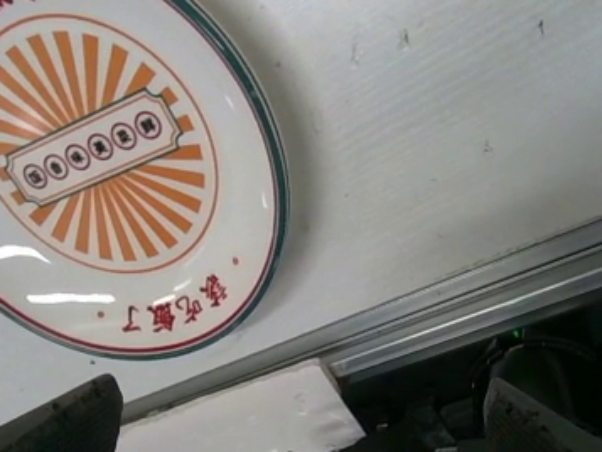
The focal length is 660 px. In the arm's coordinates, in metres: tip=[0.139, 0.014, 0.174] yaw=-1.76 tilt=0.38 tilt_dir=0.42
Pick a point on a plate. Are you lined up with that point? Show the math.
Plate: pixel (78, 134)
Where the gripper would land: (401, 152)
Offset right in the image: about -0.149 m
Offset up in the image: about 0.001 m
Image right, in the arm's axes = (cos(yaw), sin(yaw)) = (cos(-1.76), sin(-1.76)) = (-0.188, -0.982)
Image up, in the arm's axes = (-sin(yaw), cos(yaw)) = (0.982, -0.188)
Move = offset right * image right + offset up * image up = -0.149 * (-0.188, -0.982) + 0.001 * (0.982, -0.188) = (0.029, 0.146) m
New position = tip + move = (0.139, 0.014) + (0.029, 0.146) = (0.168, 0.160) m
Length of the move = sqrt(0.029^2 + 0.146^2) = 0.149 m
Lined up (within 0.02 m)? 0.149 >= 0.02, so no
